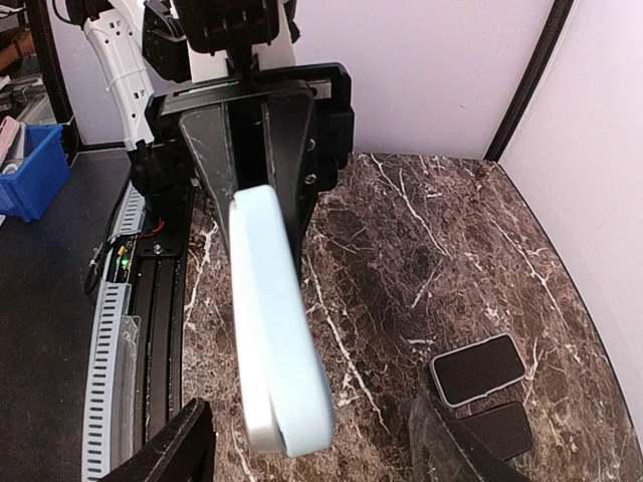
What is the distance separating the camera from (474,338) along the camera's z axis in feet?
1.500

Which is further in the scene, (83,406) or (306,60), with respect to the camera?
(306,60)

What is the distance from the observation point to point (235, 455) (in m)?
0.327

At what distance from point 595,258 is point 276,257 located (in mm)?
713

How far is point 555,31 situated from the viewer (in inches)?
20.59

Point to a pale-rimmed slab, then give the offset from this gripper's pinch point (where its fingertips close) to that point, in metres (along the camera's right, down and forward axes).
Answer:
[479, 369], offset (0.230, 0.123, 0.320)

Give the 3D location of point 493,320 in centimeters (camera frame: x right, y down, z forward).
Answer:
(28.4, 12.4, 48.0)

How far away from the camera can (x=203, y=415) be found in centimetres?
8.5

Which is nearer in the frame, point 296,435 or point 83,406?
point 296,435

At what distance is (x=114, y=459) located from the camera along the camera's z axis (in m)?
0.293

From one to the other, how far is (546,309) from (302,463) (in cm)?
47.4

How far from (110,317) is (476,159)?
896 mm

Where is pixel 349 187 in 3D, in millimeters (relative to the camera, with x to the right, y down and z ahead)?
(68, -101, 628)

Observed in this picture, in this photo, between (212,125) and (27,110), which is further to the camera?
(27,110)

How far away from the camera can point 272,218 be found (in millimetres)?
90

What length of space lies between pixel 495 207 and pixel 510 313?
26.1 cm

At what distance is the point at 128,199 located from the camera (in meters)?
0.539

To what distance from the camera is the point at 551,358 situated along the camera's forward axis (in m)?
0.443
